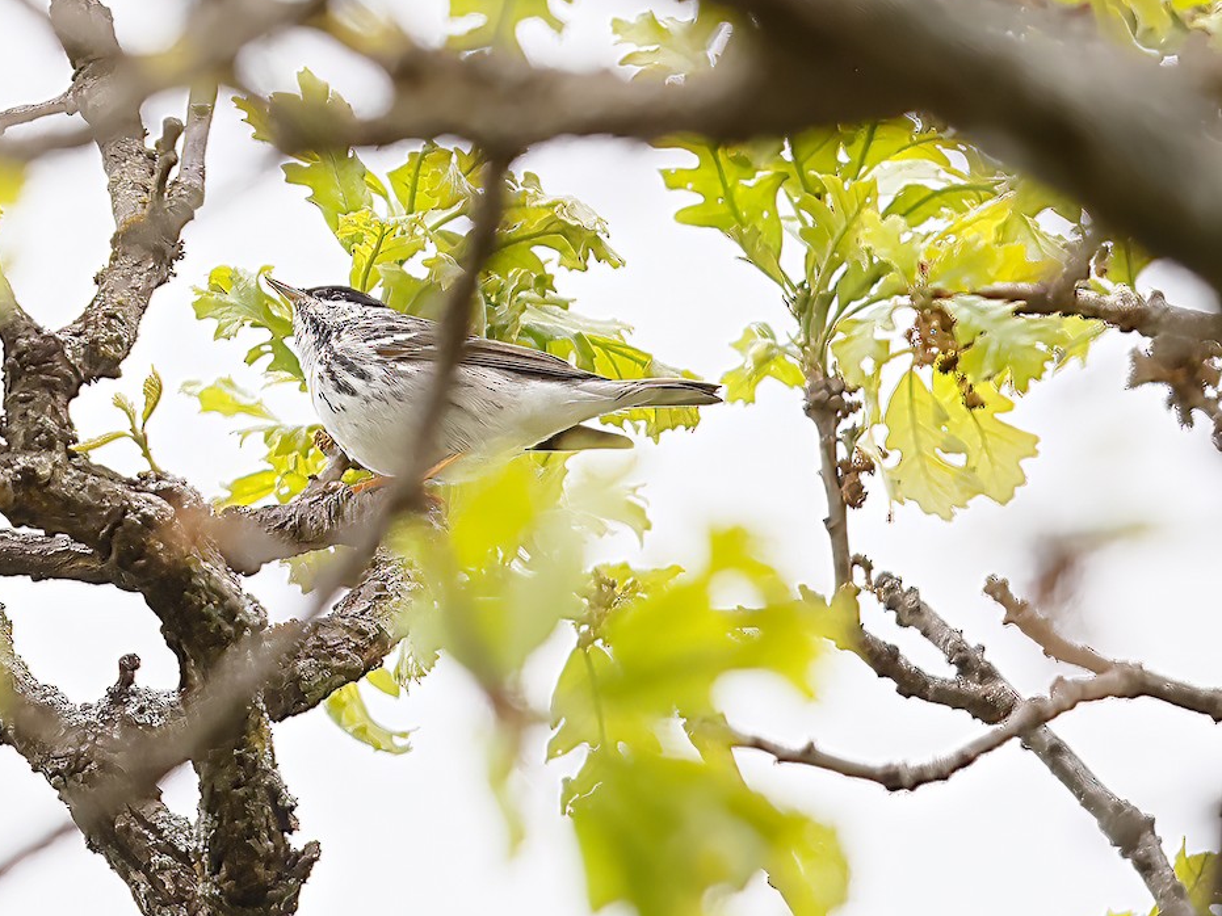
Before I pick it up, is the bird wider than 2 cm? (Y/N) Y.
